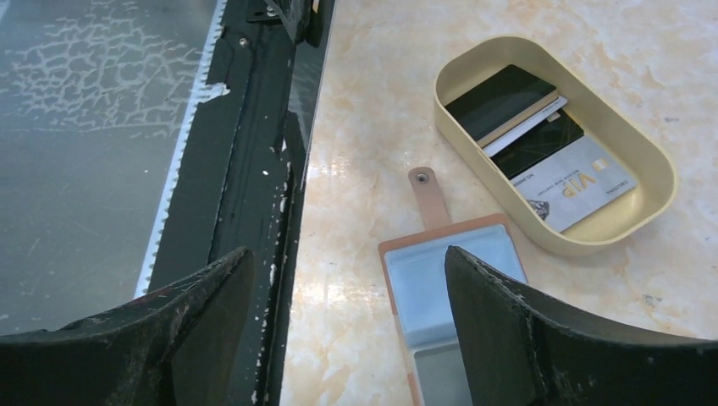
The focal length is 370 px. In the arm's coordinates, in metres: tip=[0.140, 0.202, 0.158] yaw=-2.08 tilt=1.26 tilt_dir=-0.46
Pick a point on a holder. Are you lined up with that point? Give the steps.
Holder: pixel (420, 288)
Spot straight below the gripper: (380, 304)
Gap right in the picture ≈ 0.031 m
Gap up in the picture ≈ 0.009 m
Picture right, in the arm's axes = (cos(yaw), sin(yaw)) = (cos(-2.08), sin(-2.08)) = (-0.487, -0.873)
Picture up, in the arm's axes = (-sin(yaw), cos(yaw)) = (0.873, -0.487)
Move = gap right × picture right + gap up × picture up = 0.031 × (-0.487, -0.873) + 0.009 × (0.873, -0.487) = (-0.007, -0.031) m
Goal = tip + move = (0.140, 0.202) + (-0.007, -0.031) = (0.133, 0.171) m
Distance to move = √((-0.007)² + (-0.031)²) = 0.032 m
Lined up (within 0.02 m)? 0.032 ≥ 0.02, so no
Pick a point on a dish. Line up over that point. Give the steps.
Dish: pixel (584, 247)
Spot straight below the gripper: (380, 304)
Gap right in the picture ≈ 0.140 m
Gap up in the picture ≈ 0.028 m
Picture right, in the arm's axes = (cos(yaw), sin(yaw)) = (cos(-2.08), sin(-2.08)) = (-0.487, -0.873)
Picture up, in the arm's axes = (-sin(yaw), cos(yaw)) = (0.873, -0.487)
Move = gap right × picture right + gap up × picture up = 0.140 × (-0.487, -0.873) + 0.028 × (0.873, -0.487) = (-0.044, -0.136) m
Goal = tip + move = (0.140, 0.202) + (-0.044, -0.136) = (0.096, 0.066) m
Distance to move = √((-0.044)² + (-0.136)²) = 0.143 m
Already lined up (within 0.02 m)? 0.143 ≥ 0.02, so no
